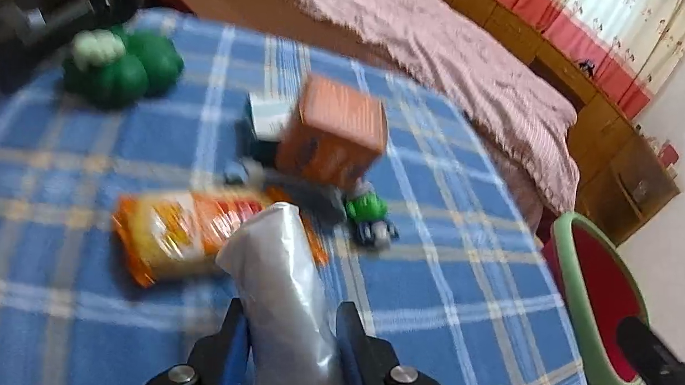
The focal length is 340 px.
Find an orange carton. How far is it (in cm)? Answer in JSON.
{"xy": [334, 135], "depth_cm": 16.8}
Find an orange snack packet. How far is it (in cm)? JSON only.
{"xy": [169, 234], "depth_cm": 14.5}
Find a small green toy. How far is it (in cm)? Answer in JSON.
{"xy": [114, 67], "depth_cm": 19.1}
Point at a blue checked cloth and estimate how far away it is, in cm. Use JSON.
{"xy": [470, 299], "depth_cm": 21.3}
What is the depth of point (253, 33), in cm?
34.2
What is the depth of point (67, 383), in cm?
10.8
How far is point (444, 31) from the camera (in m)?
1.110
